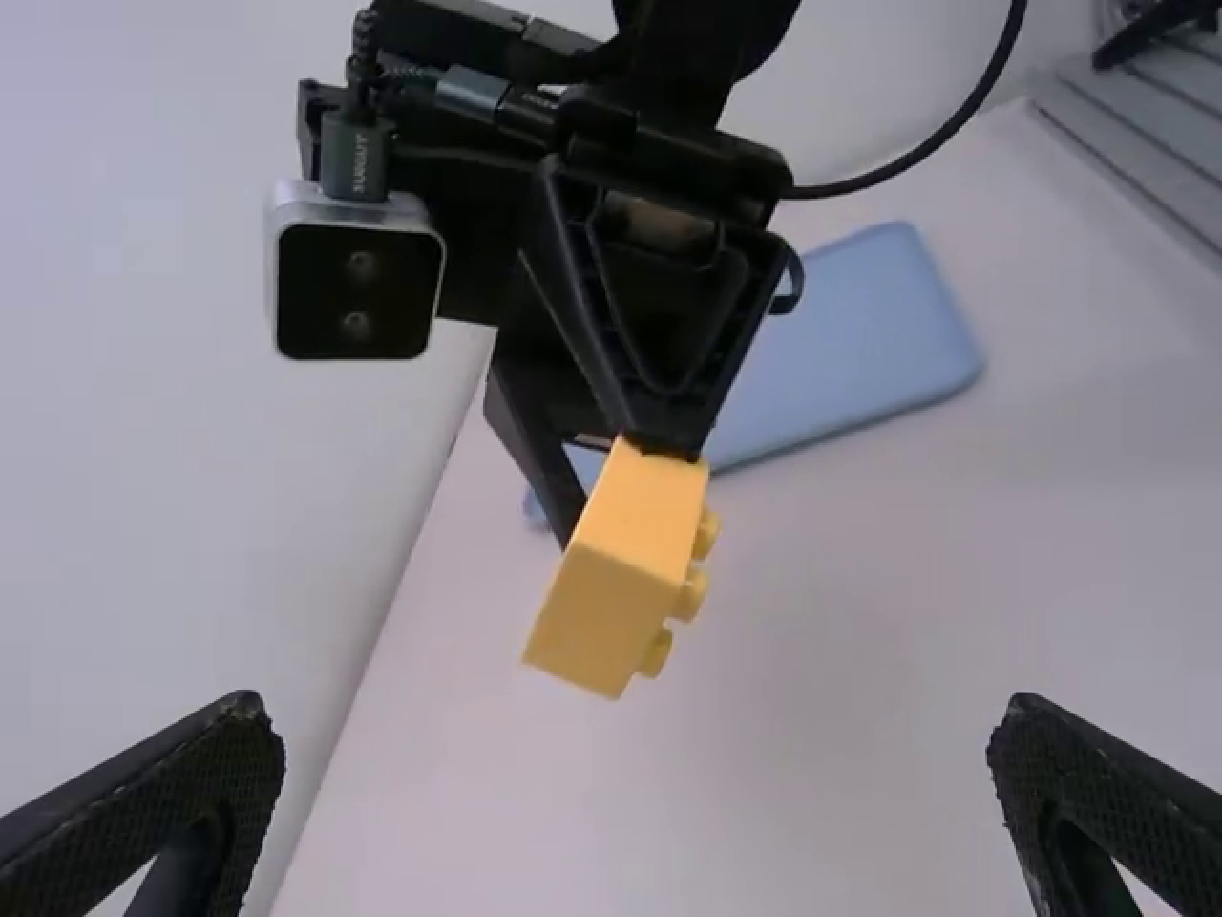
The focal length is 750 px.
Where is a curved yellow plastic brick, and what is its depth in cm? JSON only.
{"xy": [631, 577], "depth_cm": 11.4}
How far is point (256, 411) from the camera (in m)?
0.619
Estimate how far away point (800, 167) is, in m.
0.843
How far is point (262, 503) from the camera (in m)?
0.597
